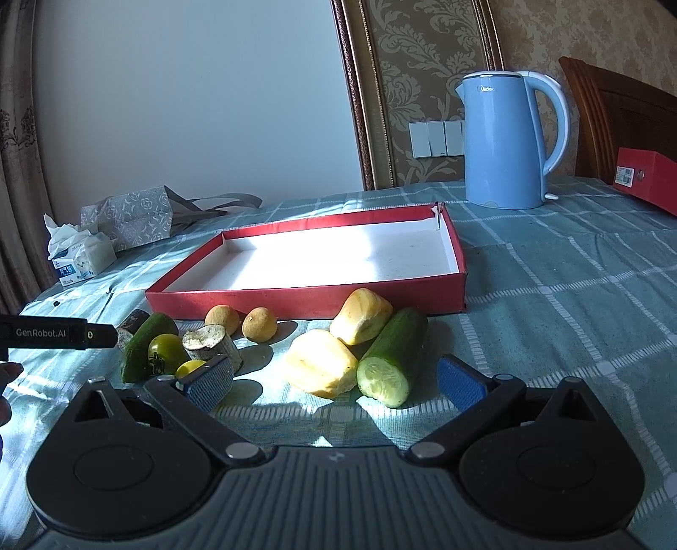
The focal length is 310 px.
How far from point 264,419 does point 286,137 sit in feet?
2.467

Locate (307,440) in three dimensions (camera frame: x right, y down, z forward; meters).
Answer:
(-0.015, 0.087, 0.159)

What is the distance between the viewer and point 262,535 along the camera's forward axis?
3.5 cm

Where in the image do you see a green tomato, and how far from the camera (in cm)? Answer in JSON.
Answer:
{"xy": [167, 349], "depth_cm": 21.0}

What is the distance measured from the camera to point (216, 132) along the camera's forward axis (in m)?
0.773

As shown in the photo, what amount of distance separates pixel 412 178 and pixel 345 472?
2.531 ft

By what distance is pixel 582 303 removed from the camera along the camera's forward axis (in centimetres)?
21.0

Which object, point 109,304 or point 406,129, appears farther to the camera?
point 406,129

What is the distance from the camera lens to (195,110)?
0.748 m

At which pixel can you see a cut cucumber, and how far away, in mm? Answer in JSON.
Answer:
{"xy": [393, 360], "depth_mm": 165}

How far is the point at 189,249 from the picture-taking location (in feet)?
1.730

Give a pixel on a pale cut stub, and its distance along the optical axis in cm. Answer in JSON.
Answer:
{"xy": [210, 341], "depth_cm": 21.1}

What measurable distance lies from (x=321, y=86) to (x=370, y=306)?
28.02 inches

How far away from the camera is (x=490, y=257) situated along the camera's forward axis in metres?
0.312

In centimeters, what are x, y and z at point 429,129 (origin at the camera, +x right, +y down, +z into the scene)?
(22.6, -36.8, 67.9)

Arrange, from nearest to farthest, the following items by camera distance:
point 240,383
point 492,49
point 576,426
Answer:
point 576,426 → point 240,383 → point 492,49

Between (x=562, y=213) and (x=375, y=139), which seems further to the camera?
(x=375, y=139)

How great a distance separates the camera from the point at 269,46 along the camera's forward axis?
0.657 m

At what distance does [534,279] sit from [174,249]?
0.574m

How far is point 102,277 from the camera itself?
50.0 cm

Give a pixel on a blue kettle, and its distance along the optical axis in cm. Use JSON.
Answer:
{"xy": [505, 140], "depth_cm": 41.3}
